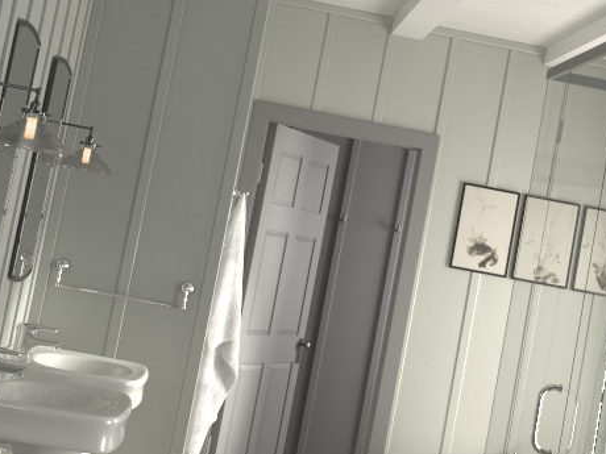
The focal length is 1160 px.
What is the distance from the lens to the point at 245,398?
638 centimetres

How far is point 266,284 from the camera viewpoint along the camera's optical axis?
6384 mm

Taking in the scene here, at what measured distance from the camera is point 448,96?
6209mm

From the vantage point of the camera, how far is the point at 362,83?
6186mm

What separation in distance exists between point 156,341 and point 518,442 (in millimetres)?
1728

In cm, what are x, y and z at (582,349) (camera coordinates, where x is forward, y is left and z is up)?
(358, -85, -37)

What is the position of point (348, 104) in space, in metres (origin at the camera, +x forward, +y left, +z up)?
(6.18, -0.24, 0.65)

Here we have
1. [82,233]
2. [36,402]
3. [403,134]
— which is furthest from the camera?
[403,134]

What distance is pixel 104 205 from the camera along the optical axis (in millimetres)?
5083

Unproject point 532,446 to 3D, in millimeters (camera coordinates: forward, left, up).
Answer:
(3716, -724, -690)

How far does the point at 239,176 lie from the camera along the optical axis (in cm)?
613

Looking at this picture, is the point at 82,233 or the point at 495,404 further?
the point at 82,233

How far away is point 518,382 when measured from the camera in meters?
4.23

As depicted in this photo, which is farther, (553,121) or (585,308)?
(553,121)

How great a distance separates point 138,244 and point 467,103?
82.3 inches

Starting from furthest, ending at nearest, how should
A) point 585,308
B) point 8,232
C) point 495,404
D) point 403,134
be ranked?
point 403,134
point 495,404
point 8,232
point 585,308

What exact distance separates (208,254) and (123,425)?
152cm

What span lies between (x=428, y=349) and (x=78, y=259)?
206 cm

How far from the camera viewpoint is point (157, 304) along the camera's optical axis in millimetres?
5056

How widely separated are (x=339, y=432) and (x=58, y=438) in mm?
4181

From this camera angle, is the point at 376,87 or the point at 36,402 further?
the point at 376,87

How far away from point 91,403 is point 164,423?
1.22 metres

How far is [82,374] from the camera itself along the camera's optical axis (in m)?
4.28
